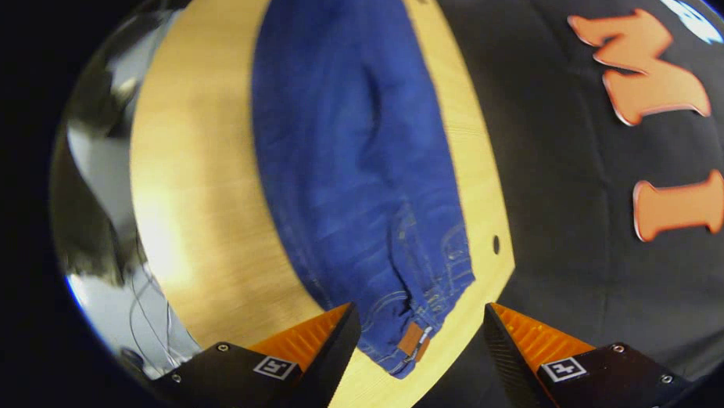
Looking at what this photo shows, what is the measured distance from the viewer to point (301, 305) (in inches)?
7.85

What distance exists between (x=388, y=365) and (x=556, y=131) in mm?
648

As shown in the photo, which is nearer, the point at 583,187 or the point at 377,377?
the point at 377,377

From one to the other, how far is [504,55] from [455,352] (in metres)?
0.793

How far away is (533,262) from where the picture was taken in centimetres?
61.7

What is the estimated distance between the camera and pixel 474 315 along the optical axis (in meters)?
0.417

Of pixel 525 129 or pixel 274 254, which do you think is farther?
pixel 525 129

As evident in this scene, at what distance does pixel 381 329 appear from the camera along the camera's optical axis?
231 mm

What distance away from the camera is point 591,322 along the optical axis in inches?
17.96

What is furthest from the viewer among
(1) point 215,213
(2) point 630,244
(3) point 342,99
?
(2) point 630,244

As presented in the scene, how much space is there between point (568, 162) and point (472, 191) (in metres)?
0.287

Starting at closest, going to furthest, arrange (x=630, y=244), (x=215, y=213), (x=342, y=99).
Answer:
1. (x=215, y=213)
2. (x=342, y=99)
3. (x=630, y=244)

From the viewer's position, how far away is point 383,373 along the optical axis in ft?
0.753

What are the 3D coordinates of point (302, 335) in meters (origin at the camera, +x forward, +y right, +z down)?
(0.105, -0.033, 0.072)

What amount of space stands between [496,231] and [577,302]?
423mm

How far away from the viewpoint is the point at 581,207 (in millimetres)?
459

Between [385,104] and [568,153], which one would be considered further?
[568,153]

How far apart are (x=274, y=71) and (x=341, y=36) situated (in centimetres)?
13.1

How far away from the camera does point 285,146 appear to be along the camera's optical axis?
0.690 ft

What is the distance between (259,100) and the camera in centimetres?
19.3

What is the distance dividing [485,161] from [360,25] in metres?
0.468

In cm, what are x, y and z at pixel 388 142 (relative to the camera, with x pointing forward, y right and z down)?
(30.1, 3.0, -8.7)

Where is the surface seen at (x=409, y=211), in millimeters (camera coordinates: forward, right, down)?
(306, 58, 11)
